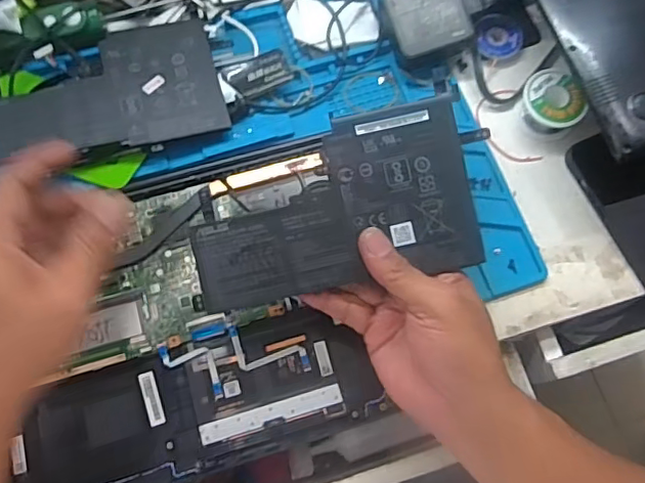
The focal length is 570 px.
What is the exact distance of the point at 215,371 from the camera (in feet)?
1.382

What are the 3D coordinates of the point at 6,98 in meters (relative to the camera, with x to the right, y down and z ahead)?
(-0.252, -0.114, 0.455)

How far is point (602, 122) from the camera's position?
16.64 inches

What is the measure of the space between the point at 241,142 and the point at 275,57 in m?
0.082

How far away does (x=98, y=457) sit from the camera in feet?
1.332

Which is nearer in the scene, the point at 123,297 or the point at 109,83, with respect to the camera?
the point at 123,297

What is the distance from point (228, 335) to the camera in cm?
42.8

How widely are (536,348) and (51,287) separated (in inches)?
14.63

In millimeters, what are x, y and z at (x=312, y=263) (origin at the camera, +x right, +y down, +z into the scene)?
(-6, 15, 380)

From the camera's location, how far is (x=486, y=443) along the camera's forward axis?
35.1 cm

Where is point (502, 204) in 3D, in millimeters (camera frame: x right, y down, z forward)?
(150, -31, 476)

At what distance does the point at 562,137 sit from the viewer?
494mm

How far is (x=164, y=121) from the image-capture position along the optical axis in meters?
0.465

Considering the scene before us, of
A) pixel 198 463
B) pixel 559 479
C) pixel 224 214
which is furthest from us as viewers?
pixel 224 214

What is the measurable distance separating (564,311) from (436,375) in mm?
165

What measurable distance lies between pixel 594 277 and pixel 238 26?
1.222 ft

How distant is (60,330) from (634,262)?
71.4 centimetres

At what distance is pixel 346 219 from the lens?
382 millimetres

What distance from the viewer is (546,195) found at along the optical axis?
0.483 m

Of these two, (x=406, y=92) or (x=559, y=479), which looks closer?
(x=559, y=479)

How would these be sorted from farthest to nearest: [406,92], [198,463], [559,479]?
[406,92] → [198,463] → [559,479]

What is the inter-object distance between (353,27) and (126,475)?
1.339ft

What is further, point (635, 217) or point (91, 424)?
point (635, 217)
